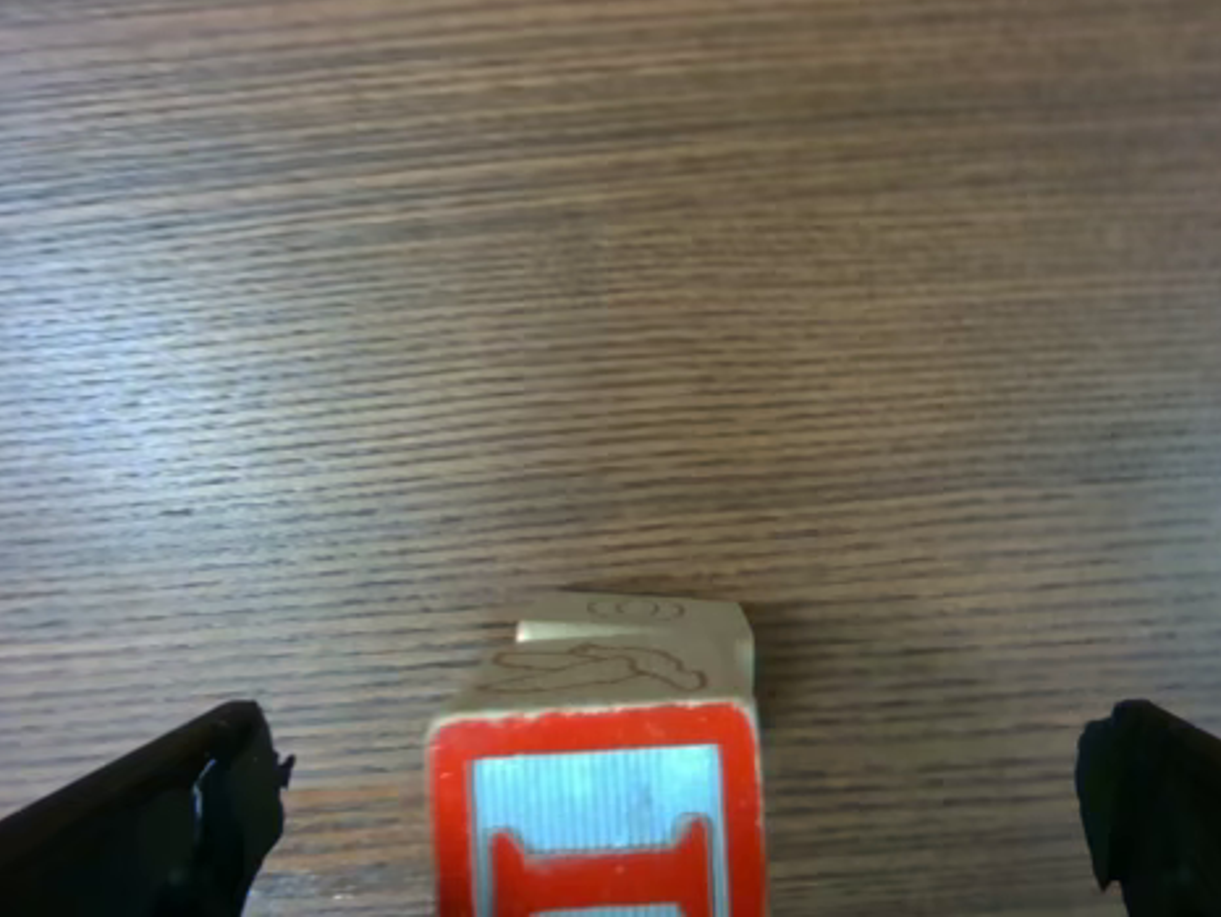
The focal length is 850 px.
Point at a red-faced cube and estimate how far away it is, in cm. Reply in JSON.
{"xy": [596, 750], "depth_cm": 7.6}
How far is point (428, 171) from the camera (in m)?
0.140
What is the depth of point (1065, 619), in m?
0.140
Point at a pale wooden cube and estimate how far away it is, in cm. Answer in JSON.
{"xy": [567, 624], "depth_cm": 10.7}
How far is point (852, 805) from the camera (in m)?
0.139
